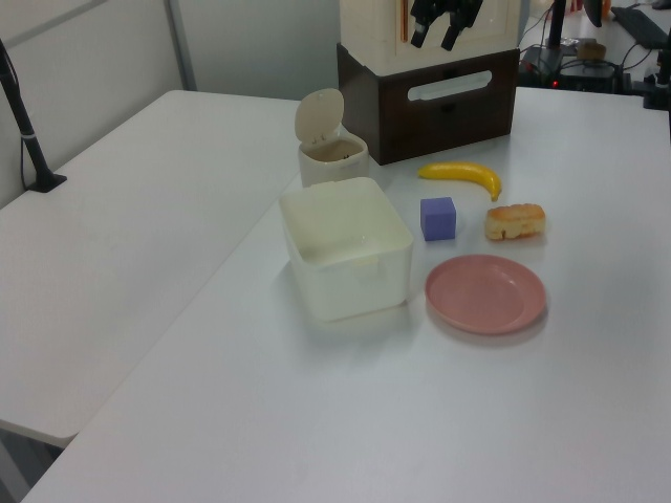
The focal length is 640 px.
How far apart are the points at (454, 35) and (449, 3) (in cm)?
8.3
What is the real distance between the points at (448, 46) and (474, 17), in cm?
6.5
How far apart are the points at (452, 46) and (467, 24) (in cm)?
4.4
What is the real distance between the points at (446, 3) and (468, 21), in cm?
9.0
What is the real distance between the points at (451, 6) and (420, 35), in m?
0.07
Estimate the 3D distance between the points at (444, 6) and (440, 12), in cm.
0.9
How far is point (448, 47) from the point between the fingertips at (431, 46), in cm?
4.0
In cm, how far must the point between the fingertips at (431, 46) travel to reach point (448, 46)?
4.0
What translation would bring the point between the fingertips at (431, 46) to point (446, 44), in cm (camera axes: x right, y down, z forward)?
3.0, -1.2, 2.4
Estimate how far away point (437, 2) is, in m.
1.06
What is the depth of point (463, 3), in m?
1.07
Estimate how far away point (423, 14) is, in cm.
104.1
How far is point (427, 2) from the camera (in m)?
1.03
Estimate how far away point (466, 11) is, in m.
1.09
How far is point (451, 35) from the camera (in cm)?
113.6
